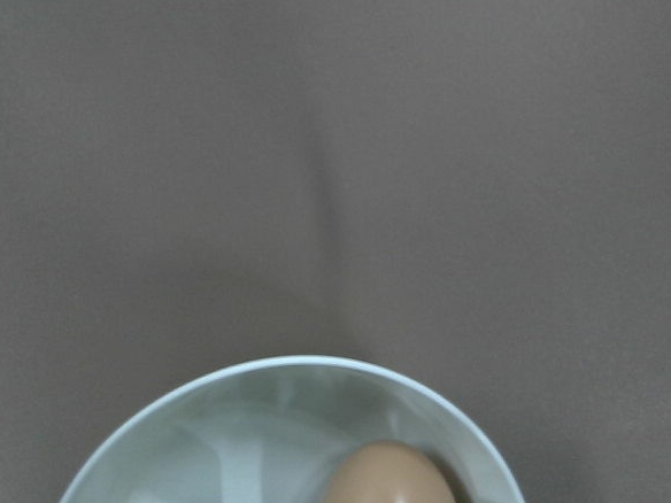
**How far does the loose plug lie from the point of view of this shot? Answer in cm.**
I can't find the loose plug in this picture.

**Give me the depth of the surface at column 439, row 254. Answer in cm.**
17.6 cm

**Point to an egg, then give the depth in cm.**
column 390, row 485, 14.1 cm

